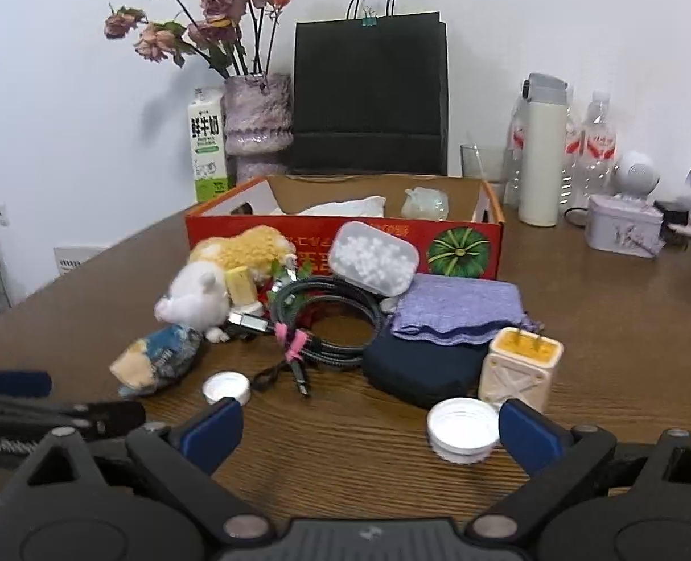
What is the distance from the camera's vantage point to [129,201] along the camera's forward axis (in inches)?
38.94

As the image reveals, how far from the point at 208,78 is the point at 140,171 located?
11.84 inches

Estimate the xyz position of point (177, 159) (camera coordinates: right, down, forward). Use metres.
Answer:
(-0.388, -0.281, 0.895)

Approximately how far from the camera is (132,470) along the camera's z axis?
75 mm

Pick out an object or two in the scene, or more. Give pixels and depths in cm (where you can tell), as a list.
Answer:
- cream plug adapter [520, 367]: 20.7 cm
- dark pouch [418, 367]: 24.6 cm
- plush toy [213, 285]: 32.6 cm
- red cardboard box [452, 248]: 37.7 cm
- crumpled snack packet [159, 359]: 27.4 cm
- coiled braided cable [327, 319]

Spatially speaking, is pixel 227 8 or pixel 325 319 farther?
pixel 227 8

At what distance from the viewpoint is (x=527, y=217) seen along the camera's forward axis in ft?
1.923

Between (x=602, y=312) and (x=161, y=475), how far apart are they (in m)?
0.388

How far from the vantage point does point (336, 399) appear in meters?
0.261

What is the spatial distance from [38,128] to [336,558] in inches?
56.66

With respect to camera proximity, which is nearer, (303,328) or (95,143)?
(303,328)

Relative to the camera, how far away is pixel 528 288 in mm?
393

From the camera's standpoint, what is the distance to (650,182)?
55.2 cm

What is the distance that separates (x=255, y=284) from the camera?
0.359 meters

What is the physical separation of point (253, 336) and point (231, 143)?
0.490m

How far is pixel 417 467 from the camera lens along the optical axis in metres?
0.206

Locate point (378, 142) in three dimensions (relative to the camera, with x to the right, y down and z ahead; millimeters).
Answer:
(50, -218, 644)

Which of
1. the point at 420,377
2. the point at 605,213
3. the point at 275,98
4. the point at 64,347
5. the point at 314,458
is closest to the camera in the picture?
the point at 314,458
